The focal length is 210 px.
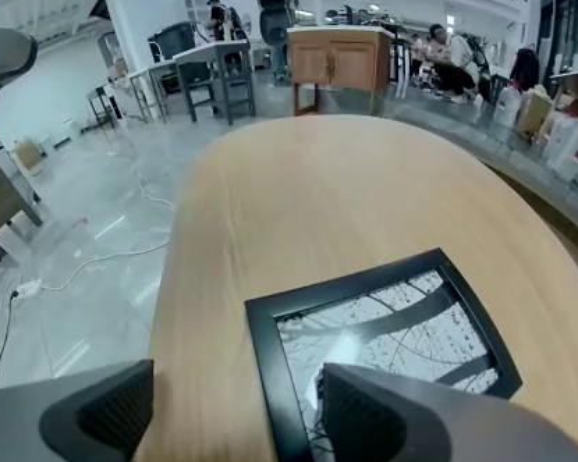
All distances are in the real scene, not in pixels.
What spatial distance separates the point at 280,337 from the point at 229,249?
84 millimetres

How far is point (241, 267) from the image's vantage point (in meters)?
0.149

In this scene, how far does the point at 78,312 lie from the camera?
49.5 cm

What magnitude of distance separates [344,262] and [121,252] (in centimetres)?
95.0

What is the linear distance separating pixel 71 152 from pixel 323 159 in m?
4.142

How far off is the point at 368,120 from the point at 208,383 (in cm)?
50.3

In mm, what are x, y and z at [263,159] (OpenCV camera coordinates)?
(-31, -97, 280)

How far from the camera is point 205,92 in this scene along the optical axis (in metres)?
2.316

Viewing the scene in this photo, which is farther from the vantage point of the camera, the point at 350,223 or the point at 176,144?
the point at 176,144

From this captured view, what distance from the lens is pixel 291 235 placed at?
6.88 inches

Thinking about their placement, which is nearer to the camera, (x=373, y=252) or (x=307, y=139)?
(x=373, y=252)

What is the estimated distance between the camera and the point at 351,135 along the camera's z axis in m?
0.349

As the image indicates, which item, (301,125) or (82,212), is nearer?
(301,125)

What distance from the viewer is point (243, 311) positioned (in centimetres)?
12.5

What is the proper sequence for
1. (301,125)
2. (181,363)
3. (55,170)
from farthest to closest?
(55,170), (301,125), (181,363)

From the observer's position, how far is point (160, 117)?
265.7 cm

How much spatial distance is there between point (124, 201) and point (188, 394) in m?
1.351

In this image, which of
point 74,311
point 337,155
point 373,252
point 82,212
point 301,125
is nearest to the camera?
point 373,252

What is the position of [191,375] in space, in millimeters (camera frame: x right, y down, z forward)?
(-51, 81, 92)

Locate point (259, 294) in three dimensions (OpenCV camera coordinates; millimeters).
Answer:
(-18, 42, 134)

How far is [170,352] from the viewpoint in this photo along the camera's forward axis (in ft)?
0.326

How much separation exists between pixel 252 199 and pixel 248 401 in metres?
0.174

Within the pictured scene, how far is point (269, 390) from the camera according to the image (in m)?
0.094
